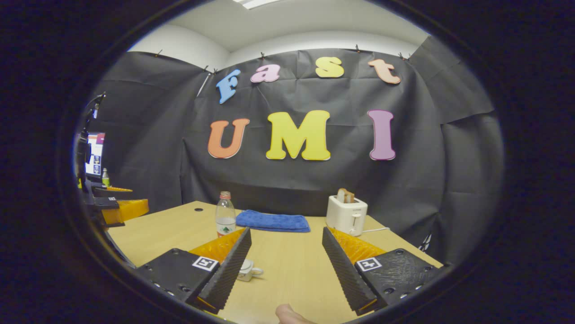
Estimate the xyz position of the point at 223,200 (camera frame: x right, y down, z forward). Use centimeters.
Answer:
(-18.2, 11.3, 36.3)

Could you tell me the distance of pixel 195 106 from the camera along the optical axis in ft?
3.359

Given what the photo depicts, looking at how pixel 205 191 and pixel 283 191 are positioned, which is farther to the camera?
pixel 205 191

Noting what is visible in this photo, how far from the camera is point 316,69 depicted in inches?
32.01

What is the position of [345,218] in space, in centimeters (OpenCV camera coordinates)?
(21.0, 22.5, 48.2)

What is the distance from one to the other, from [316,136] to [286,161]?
0.223 meters

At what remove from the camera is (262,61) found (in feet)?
3.177

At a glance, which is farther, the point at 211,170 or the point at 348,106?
the point at 211,170

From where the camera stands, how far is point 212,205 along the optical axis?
829 mm

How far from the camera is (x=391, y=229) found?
57.4cm

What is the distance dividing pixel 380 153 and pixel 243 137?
0.789 metres

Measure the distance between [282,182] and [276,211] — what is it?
0.647ft

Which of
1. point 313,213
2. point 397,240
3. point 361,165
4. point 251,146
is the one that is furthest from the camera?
point 251,146

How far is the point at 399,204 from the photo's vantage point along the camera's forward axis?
57.8cm

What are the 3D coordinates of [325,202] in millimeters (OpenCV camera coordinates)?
(193, 225, 733)

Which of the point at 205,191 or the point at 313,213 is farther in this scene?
the point at 205,191

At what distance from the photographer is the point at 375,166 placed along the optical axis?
0.647m

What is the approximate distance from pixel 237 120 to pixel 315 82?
1.954ft

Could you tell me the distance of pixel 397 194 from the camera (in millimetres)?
589

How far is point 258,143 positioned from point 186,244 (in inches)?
27.40

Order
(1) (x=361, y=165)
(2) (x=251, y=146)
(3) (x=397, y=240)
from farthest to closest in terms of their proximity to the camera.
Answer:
(2) (x=251, y=146), (1) (x=361, y=165), (3) (x=397, y=240)

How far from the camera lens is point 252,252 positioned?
1.269 feet

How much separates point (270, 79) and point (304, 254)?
1.183 m
